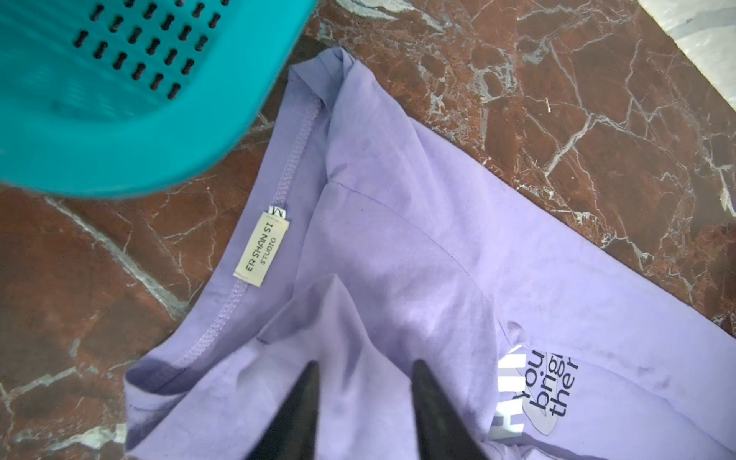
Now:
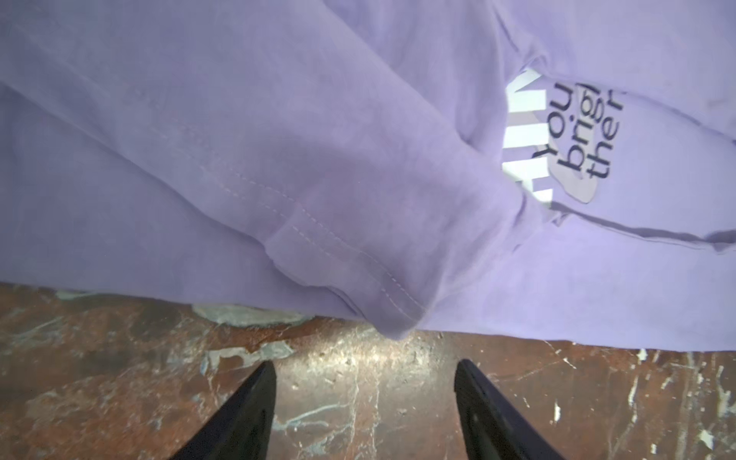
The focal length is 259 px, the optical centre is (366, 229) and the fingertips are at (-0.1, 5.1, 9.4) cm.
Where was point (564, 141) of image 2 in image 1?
[535, 388]
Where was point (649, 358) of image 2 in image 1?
out of view
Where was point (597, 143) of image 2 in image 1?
[558, 391]
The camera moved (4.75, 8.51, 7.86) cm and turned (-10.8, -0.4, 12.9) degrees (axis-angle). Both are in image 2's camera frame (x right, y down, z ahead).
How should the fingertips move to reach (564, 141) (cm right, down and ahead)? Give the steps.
In image 1: (535, 388)
Lens distortion: small, but non-square pixels can throw off triangulation
Depth ≈ 13.0 cm
Right of the camera ≈ 10.0 cm
Down from the camera ≈ -4.2 cm
From the fingertips = (right, down, depth) - fingertips = (10.0, -4.2, 13.0) - (-0.1, 5.1, 9.4) = (10.1, -9.3, 3.6) cm
Is that point where the fingertips would close? no
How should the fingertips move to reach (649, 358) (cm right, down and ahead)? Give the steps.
In image 1: out of view, so can't triangulate
Depth ≈ 17.2 cm
Right of the camera ≈ 18.9 cm
Down from the camera ≈ 8.0 cm
From the fingertips = (right, down, depth) - fingertips = (18.9, 8.0, 17.2) - (-0.1, 5.1, 9.4) = (19.0, 2.9, 7.8) cm
Is that point where the fingertips would close? no
